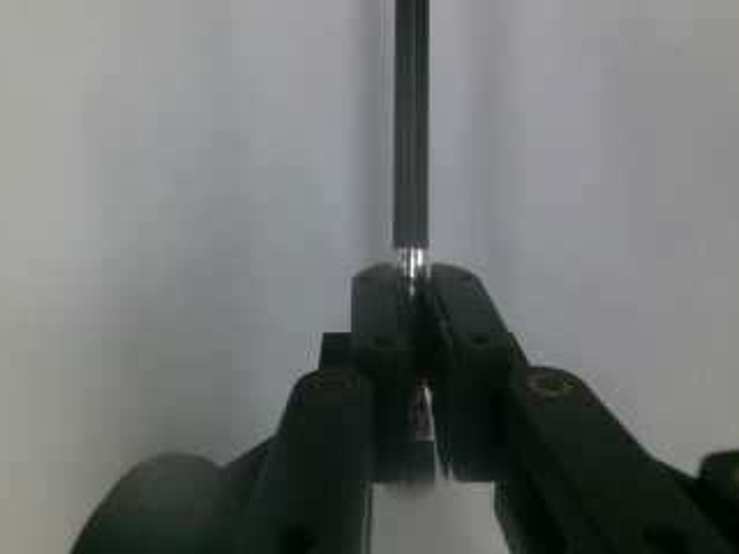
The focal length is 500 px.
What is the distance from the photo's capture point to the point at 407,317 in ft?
0.295

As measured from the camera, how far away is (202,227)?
0.485 feet

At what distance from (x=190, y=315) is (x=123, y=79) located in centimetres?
7.5

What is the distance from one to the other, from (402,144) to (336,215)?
0.057 meters

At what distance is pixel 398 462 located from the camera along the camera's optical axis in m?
0.078

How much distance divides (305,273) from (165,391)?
53 millimetres

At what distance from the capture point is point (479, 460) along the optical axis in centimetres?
7.5

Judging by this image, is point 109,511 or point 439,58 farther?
point 439,58

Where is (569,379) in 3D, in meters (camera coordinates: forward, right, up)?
(0.070, 0.028, -0.014)

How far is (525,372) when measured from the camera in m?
0.071

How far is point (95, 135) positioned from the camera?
0.151 metres

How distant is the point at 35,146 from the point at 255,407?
10.4 cm

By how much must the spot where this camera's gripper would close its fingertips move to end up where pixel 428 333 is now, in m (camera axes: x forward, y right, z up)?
(-0.024, 0.002, -0.004)

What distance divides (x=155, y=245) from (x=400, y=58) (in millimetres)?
94

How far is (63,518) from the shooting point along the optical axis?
0.472 ft

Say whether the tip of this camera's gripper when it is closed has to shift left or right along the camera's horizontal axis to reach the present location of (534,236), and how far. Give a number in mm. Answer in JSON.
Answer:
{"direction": "right", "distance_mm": 38}

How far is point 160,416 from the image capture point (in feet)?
0.474

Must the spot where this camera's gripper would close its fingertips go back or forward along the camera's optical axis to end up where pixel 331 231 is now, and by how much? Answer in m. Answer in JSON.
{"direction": "forward", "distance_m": 0.034}

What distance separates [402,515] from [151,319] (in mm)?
91

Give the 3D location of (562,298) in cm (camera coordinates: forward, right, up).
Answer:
(14.1, 5.4, -0.6)

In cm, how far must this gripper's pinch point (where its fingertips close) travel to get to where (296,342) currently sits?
4.5

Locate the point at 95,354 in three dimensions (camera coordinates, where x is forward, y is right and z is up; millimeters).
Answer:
(147, -80, -23)

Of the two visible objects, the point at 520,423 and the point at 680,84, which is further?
the point at 680,84

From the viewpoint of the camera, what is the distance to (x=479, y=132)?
0.146 metres

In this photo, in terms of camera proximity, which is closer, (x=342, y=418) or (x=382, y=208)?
(x=342, y=418)
